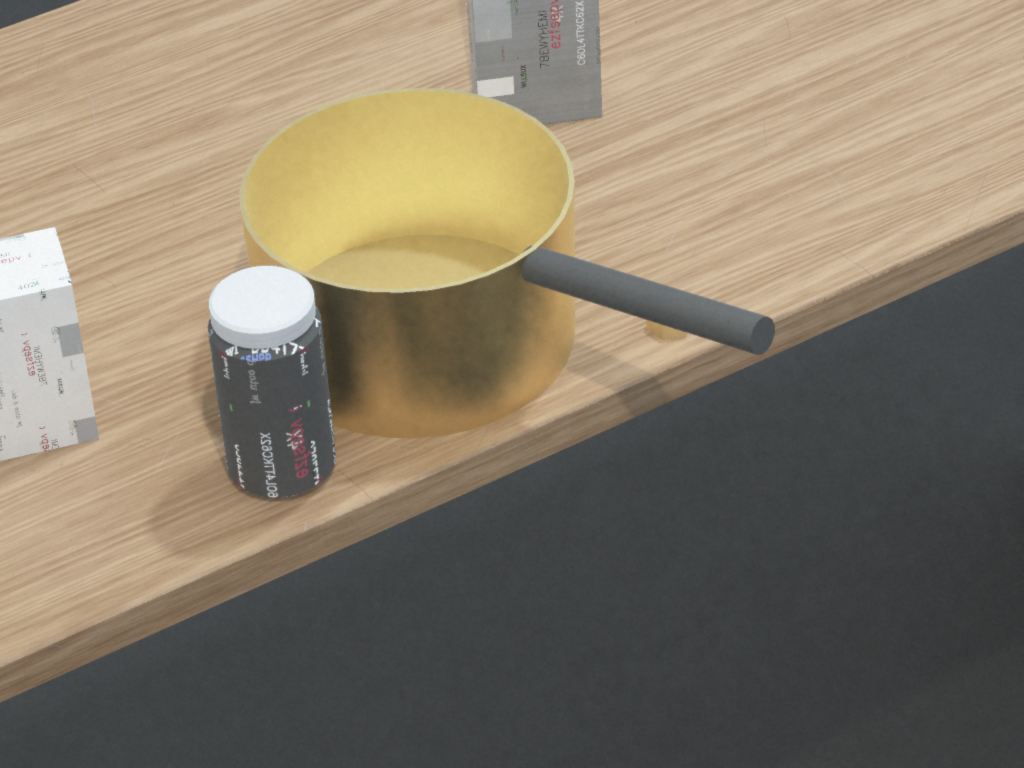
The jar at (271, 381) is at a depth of 1.75 metres.
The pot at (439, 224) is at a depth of 1.98 metres.
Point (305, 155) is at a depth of 1.92 metres.
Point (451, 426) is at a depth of 1.84 metres.
